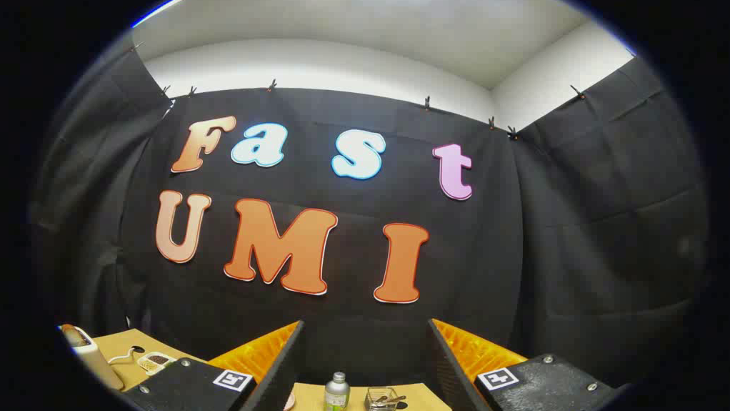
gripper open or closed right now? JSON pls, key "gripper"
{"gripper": "open"}
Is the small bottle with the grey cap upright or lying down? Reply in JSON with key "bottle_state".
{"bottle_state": "upright"}
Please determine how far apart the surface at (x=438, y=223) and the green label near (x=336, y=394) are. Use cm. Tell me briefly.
About 69.6 cm apart.
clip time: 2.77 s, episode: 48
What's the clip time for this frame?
The clip time is 2.77 s.
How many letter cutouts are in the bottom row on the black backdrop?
Three letters
